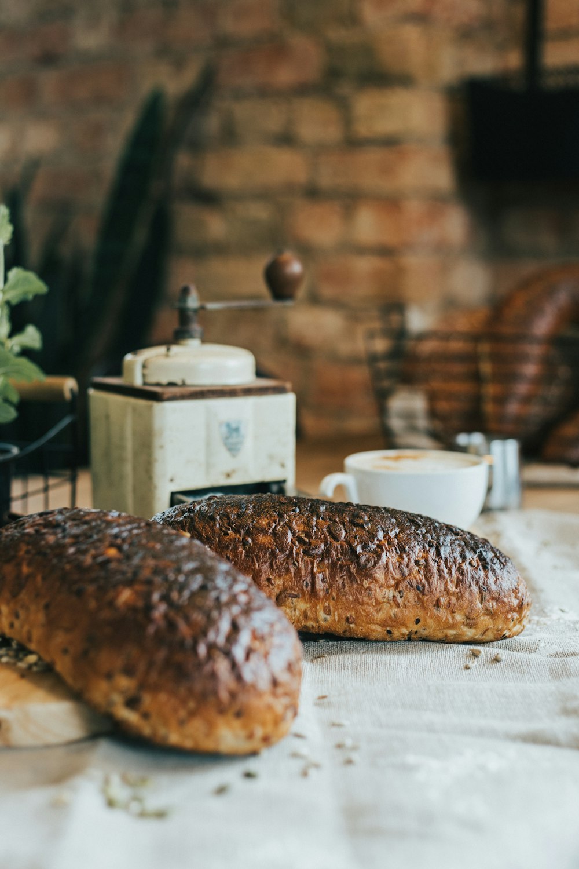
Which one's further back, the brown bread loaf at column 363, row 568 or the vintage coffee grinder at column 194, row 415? the vintage coffee grinder
